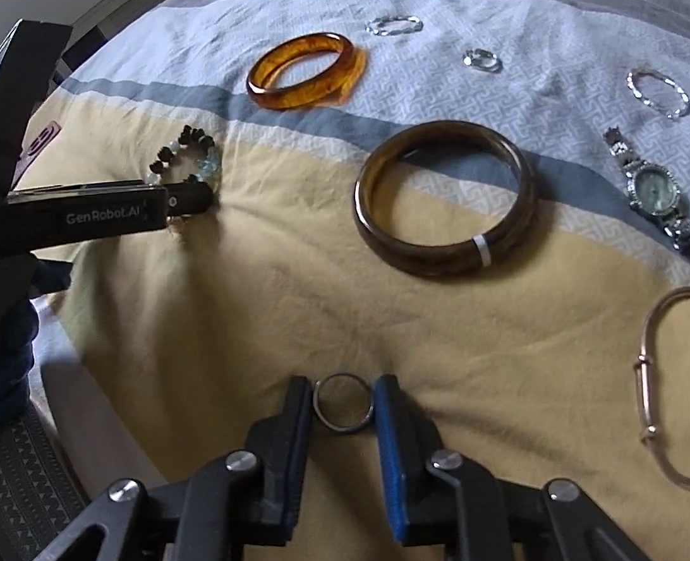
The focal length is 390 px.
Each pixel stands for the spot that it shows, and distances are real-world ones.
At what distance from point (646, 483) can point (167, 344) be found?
18.3cm

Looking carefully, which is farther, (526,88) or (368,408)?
(526,88)

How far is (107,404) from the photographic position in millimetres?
150

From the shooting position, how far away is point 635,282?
104mm

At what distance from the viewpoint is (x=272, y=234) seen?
162 mm

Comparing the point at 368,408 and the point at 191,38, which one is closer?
the point at 368,408

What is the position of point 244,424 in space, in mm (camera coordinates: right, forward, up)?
(-35, 127, -50)

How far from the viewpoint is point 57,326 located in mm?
187

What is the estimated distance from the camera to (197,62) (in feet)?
0.956

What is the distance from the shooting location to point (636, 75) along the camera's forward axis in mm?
146

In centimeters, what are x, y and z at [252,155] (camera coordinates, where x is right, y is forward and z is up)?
(-5.0, 19.7, 6.7)

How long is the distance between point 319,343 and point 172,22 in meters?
0.519

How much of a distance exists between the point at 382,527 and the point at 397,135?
0.506 feet

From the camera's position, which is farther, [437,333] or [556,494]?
[437,333]

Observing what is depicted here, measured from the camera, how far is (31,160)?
369mm

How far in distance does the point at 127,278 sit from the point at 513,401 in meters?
0.187

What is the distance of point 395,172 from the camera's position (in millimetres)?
163

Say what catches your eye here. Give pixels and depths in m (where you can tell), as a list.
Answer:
- watch (656, 192): 0.115 m
- small metal ring (344, 402)
- silver bracelet (659, 93)
- dark brown bangle (445, 198)
